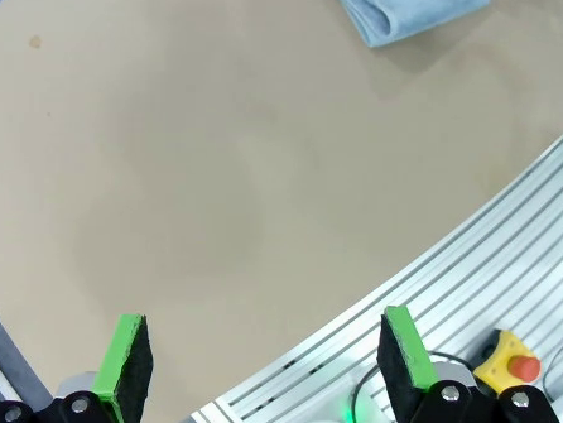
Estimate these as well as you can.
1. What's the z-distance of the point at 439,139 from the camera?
50.3cm
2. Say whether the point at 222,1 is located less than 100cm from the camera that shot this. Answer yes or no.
yes
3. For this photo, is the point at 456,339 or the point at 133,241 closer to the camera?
the point at 133,241
